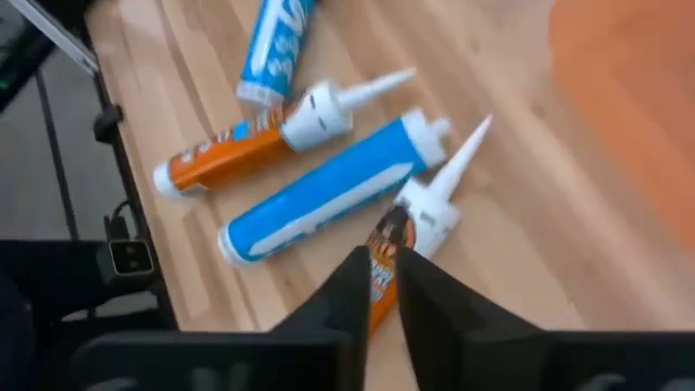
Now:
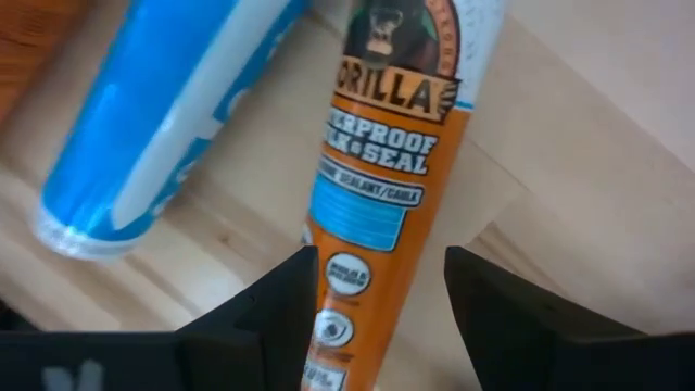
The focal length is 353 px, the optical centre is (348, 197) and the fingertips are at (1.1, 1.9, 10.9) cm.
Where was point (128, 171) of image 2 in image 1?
[270, 232]
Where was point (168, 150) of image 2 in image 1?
[291, 231]
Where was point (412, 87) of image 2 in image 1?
[391, 252]
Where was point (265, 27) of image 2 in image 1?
[358, 201]
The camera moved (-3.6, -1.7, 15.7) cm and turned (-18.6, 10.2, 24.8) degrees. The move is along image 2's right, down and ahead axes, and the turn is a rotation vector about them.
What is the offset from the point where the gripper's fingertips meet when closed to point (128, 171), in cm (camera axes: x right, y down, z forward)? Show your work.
Match in image 1: (270, 232)
Lens distortion: small
Without the rotation = (270, 232) rotated by (18.6, -10.2, -24.8) degrees = (200, 164)
Parallax in x = 200 - 128 = 72 px
Pixels from centre = 200 - 348 = -148 px
Depth = (focal length * move right - pixels from centre * move ahead) / parallax = (353 * (-3.6) - (-148) * 15.7) / 72 = (-1270.8 - (-2323.6)) / 72 = 1052.8 / 72 = 14.6 cm
Right of the camera = (x - centre x) * depth / focal length = (128 - 348) * 14.6 / 353 = -9.1 cm
Down from the camera = (y - centre y) * depth / focal length = (171 - 197) * 14.6 / 353 = -1.1 cm
Offset = (right, down, depth) - fingertips = (-9.1, -1.1, 14.6) - (1.1, 1.9, 10.9) = (-10.2, -3.0, 3.7) cm
Would the fingertips close on that exact spot? no
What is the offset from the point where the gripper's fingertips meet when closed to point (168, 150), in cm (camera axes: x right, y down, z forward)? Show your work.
Match in image 1: (291, 231)
Lens distortion: small
Without the rotation = (291, 231) rotated by (18.6, -10.2, -24.8) degrees = (220, 154)
Parallax in x = 220 - 168 = 52 px
Pixels from centre = 220 - 348 = -128 px
Depth = (focal length * move right - pixels from centre * move ahead) / parallax = (353 * (-3.6) - (-128) * 15.7) / 52 = (-1270.8 - (-2009.6)) / 52 = 738.8 / 52 = 14.2 cm
Right of the camera = (x - centre x) * depth / focal length = (168 - 348) * 14.2 / 353 = -7.2 cm
Down from the camera = (y - centre y) * depth / focal length = (150 - 197) * 14.2 / 353 = -1.9 cm
Offset = (right, down, depth) - fingertips = (-7.2, -1.9, 14.2) - (1.1, 1.9, 10.9) = (-8.3, -3.8, 3.3) cm
Would the fingertips close on that exact spot? no
